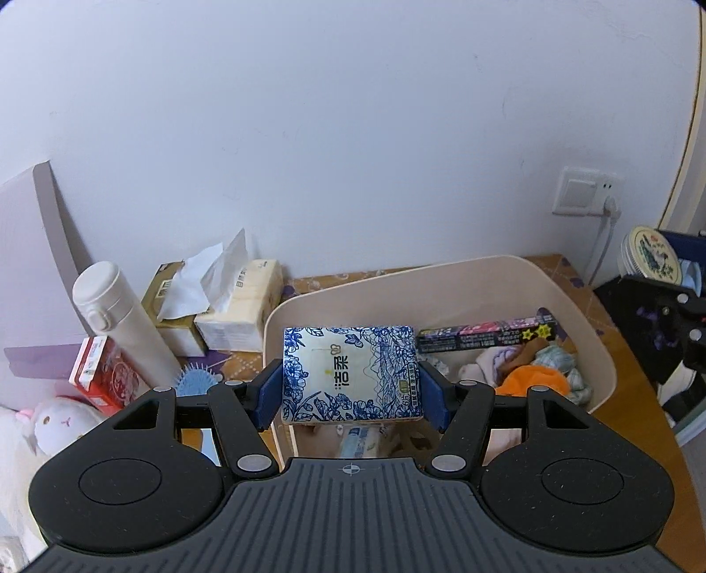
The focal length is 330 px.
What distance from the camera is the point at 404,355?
0.138 metres

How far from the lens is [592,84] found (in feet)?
0.975

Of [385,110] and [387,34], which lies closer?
[387,34]

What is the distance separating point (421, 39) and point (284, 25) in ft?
0.503

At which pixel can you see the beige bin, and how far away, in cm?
(582,339), 25.6 cm

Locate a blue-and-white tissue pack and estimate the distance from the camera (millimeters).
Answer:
(351, 373), 133 millimeters

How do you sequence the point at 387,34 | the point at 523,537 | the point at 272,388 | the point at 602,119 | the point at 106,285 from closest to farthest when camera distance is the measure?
1. the point at 523,537
2. the point at 272,388
3. the point at 106,285
4. the point at 387,34
5. the point at 602,119

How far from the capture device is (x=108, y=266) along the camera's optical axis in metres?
0.262

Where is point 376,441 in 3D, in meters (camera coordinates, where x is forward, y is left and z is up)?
(0.242, -0.019, -0.117)

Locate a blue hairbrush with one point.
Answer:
[194,381]

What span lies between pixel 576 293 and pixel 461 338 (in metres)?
0.279

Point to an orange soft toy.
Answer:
(532, 381)

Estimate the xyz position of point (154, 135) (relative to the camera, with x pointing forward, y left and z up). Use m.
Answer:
(0.330, 0.251, 0.202)

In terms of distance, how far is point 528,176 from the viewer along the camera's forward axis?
403 mm

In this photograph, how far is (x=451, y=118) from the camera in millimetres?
352

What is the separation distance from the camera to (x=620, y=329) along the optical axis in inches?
17.94

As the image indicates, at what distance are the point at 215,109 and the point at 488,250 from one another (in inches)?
17.30

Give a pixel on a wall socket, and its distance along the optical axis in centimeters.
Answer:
(583,194), 41.5 centimeters

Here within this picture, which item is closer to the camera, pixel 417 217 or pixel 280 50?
pixel 280 50

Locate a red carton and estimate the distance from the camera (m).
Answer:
(99, 375), 0.235 m

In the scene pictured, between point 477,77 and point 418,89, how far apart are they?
0.078 meters

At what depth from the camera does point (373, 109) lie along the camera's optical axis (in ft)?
1.127

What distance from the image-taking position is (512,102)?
33.3cm
